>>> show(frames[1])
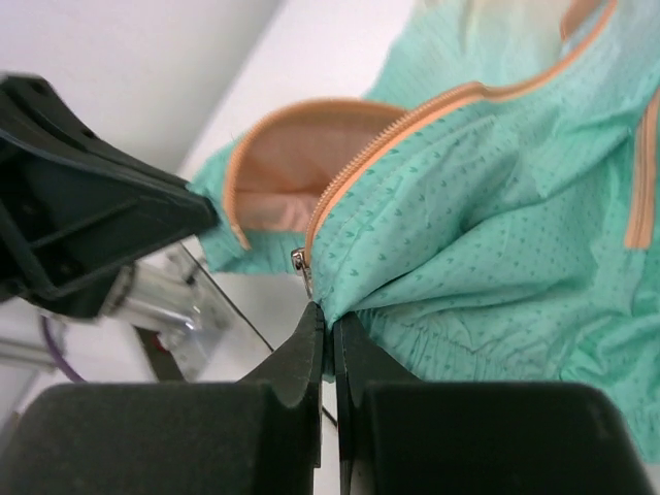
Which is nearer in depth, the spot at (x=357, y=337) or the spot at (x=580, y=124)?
spot at (x=357, y=337)
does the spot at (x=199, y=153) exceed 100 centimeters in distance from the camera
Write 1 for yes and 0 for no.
0
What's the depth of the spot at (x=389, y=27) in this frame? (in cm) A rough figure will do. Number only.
44
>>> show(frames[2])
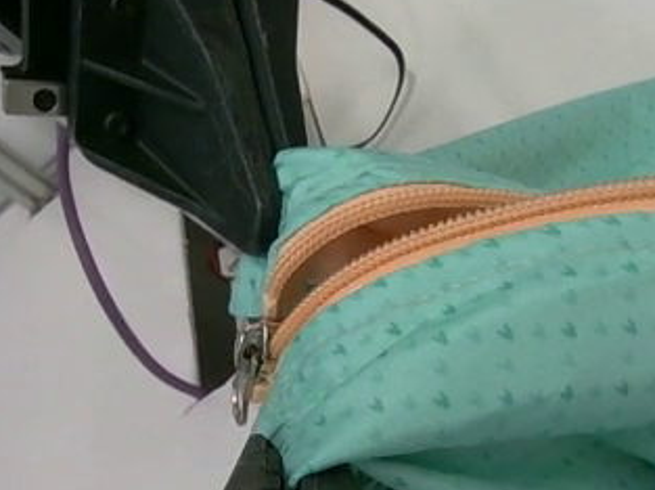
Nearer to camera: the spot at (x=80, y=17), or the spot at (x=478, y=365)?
spot at (x=478, y=365)
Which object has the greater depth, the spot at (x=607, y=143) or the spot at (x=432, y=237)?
spot at (x=607, y=143)
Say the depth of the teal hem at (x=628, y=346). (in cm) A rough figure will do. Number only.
12
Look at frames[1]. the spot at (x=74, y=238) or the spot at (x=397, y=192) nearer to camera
spot at (x=397, y=192)
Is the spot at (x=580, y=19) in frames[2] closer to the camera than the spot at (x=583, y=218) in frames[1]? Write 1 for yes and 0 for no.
0
